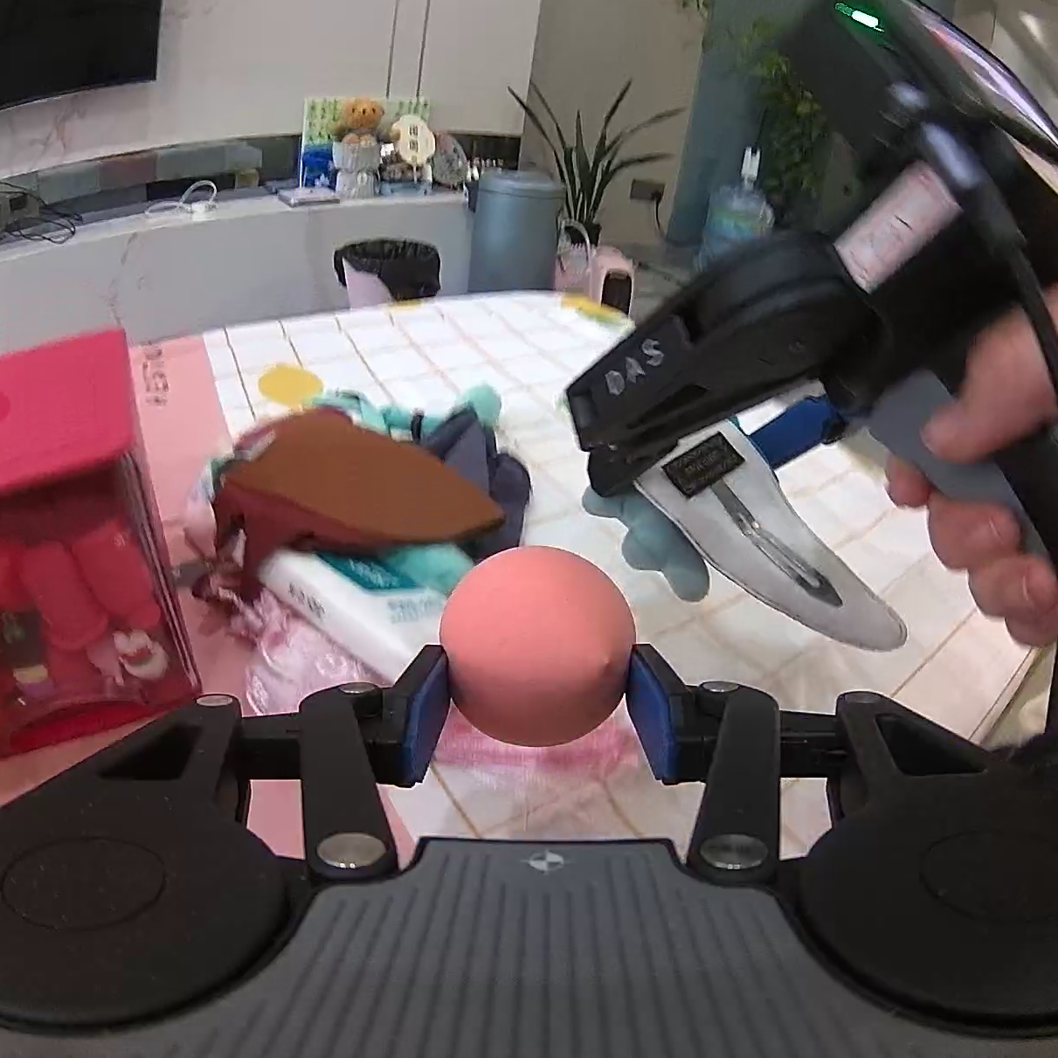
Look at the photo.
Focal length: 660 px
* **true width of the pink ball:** 0.04 meters
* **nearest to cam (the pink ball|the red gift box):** The pink ball
